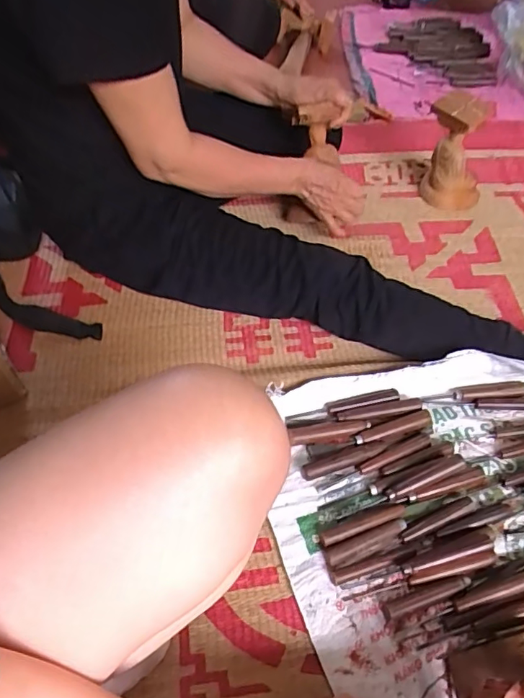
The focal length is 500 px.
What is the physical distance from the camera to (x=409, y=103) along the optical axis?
1380 mm

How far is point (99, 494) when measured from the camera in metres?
0.273

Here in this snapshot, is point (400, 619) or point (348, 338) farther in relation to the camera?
point (348, 338)

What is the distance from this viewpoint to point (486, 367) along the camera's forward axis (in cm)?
70.9

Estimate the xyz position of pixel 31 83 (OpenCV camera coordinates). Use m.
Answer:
(-0.274, -0.303, 0.688)

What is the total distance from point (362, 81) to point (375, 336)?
0.835 meters

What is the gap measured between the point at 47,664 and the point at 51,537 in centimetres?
7.6

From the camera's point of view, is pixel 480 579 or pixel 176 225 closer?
pixel 480 579

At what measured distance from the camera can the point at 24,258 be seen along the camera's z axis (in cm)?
91.4

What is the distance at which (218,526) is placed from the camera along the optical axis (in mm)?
278

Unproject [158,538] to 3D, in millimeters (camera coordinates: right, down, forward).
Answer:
(-58, 108, 269)

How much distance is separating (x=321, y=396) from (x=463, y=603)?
0.327 m

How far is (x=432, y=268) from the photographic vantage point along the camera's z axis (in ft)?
3.016

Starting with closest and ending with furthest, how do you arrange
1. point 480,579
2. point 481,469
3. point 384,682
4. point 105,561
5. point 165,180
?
1. point 105,561
2. point 384,682
3. point 480,579
4. point 481,469
5. point 165,180

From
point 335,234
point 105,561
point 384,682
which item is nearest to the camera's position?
point 105,561

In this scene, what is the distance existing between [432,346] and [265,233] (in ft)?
1.010

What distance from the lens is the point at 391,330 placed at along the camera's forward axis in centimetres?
75.4

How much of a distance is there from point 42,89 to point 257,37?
619 millimetres

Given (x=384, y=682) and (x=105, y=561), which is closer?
(x=105, y=561)

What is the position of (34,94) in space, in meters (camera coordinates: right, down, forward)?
(-0.276, -0.296, 0.699)

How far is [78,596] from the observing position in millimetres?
265

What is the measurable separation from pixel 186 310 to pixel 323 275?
0.765ft

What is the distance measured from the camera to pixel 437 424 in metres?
0.692
